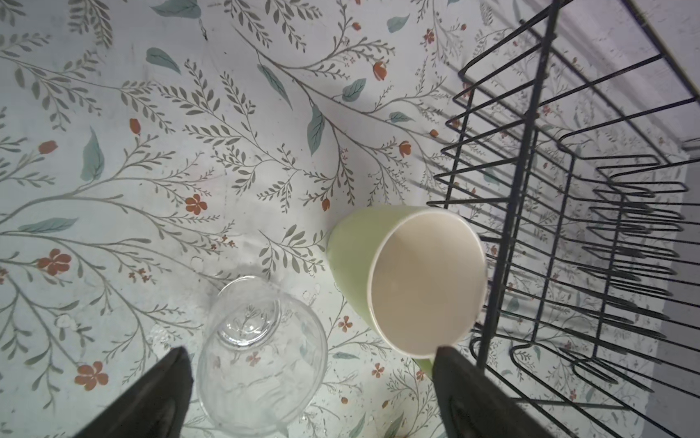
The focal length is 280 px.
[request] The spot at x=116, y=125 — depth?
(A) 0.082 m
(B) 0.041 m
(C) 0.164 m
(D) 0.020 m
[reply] C
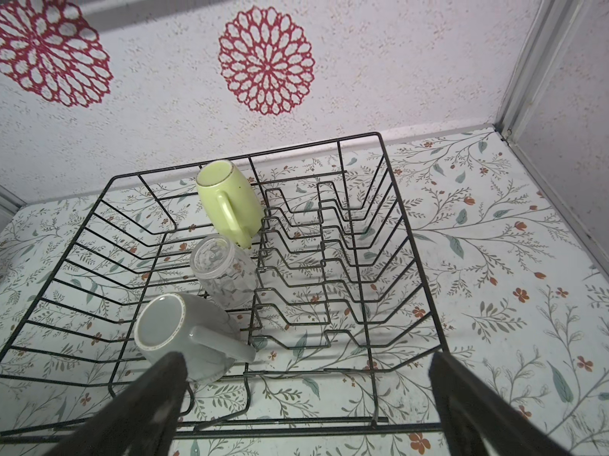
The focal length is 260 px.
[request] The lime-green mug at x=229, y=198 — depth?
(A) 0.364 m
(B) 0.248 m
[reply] A
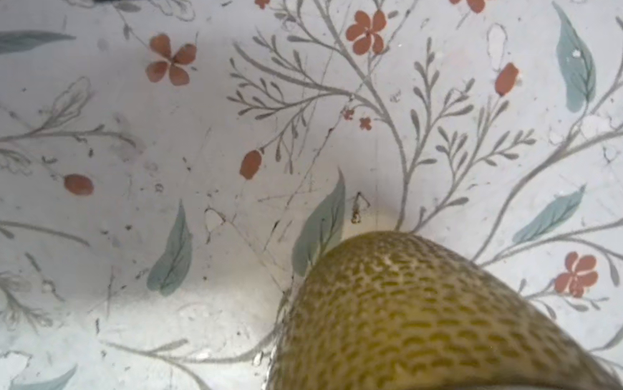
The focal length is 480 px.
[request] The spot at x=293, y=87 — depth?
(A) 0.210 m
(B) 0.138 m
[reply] B
